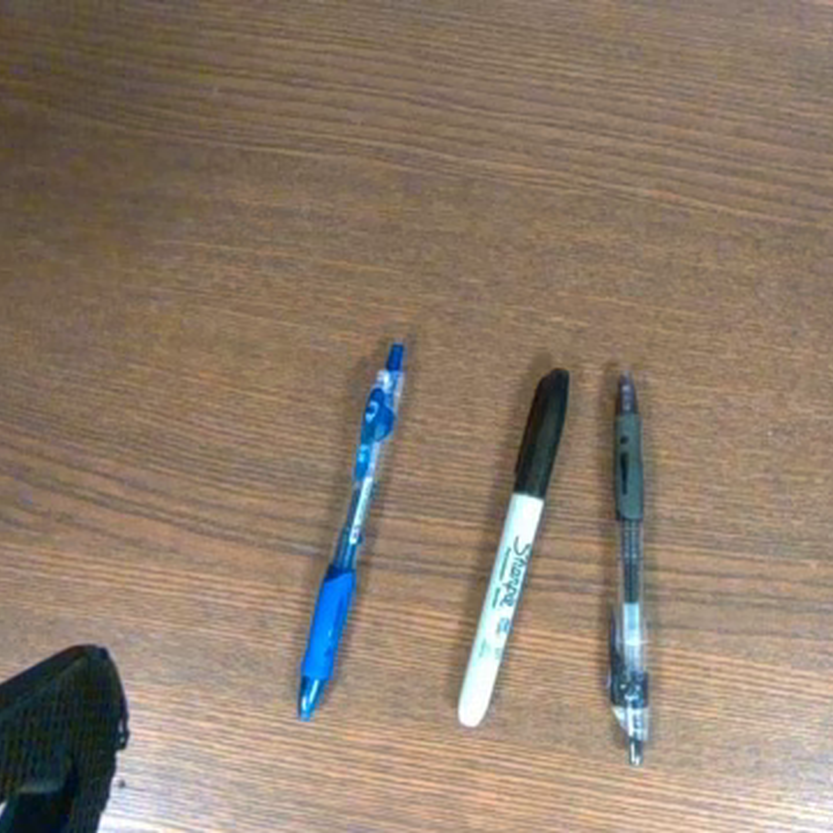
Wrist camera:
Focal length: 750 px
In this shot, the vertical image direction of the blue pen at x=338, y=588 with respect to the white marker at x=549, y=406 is down.
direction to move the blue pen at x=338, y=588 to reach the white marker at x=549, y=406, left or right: right
